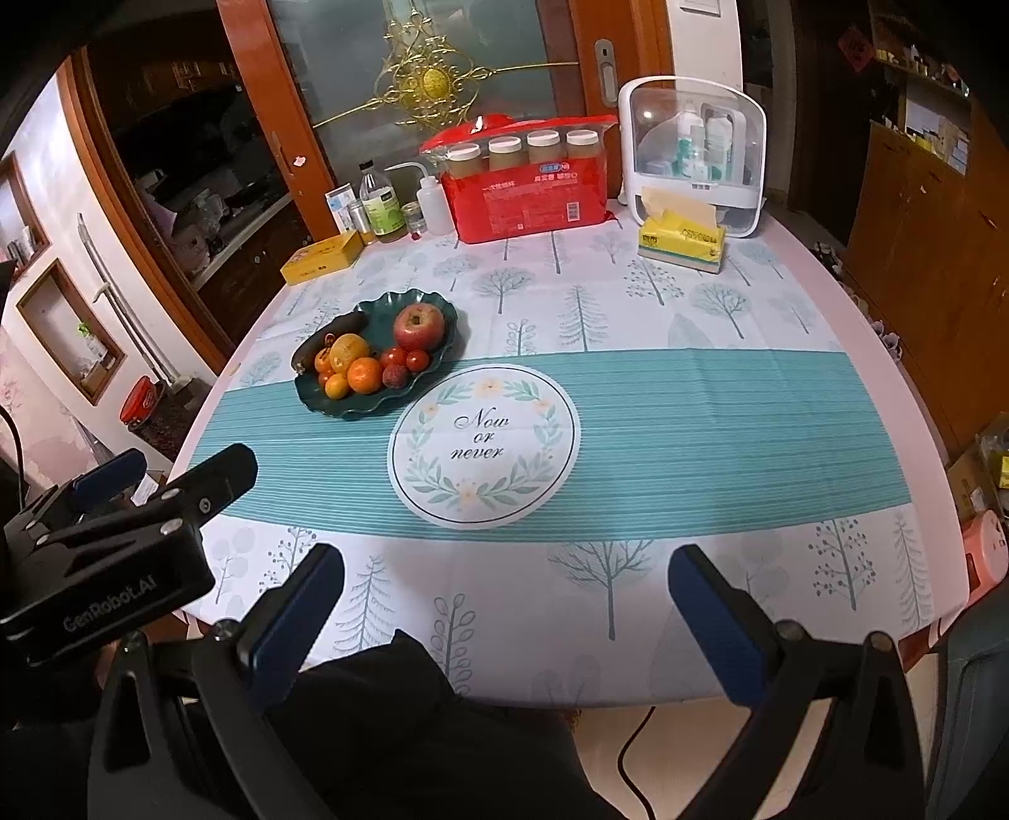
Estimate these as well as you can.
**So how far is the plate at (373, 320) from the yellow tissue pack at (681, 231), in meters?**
Just about 0.496 meters.

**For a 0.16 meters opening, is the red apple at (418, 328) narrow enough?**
yes

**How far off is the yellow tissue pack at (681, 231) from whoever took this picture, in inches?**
About 19.1 inches.

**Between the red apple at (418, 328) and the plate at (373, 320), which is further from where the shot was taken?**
The plate, it's more distant.

